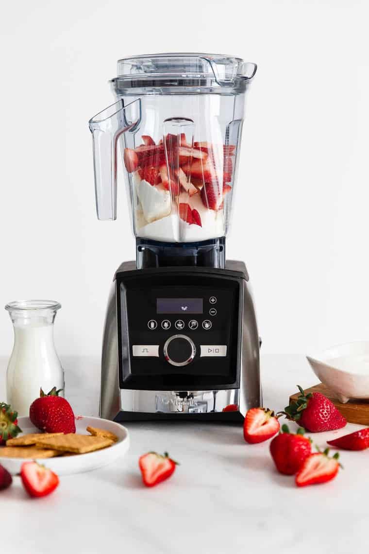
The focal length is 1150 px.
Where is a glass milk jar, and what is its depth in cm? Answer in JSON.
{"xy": [32, 353], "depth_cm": 136.7}
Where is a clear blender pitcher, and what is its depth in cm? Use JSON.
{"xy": [174, 143], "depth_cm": 136.1}
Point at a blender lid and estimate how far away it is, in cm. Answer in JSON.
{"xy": [187, 67], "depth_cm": 135.8}
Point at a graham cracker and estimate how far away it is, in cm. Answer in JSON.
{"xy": [75, 443], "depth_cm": 119.0}
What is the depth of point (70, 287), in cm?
174.7
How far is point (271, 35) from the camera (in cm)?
167.9
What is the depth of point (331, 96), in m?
1.698
